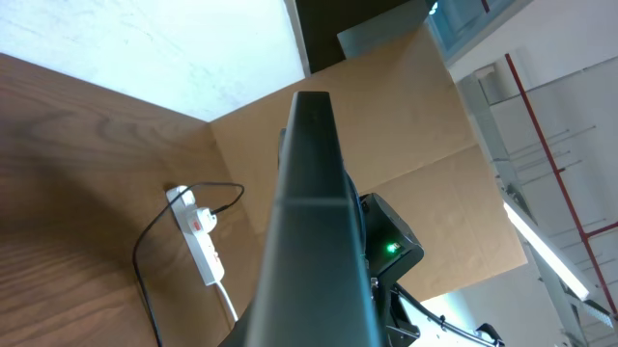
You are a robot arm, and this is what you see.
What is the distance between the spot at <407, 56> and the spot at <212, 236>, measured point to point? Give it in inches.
30.8
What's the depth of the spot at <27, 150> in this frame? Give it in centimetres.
36.4
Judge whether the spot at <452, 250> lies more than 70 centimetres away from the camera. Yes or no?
yes
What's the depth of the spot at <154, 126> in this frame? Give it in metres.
0.686
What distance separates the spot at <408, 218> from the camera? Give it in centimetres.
102.1
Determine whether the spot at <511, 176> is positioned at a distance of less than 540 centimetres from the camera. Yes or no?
yes
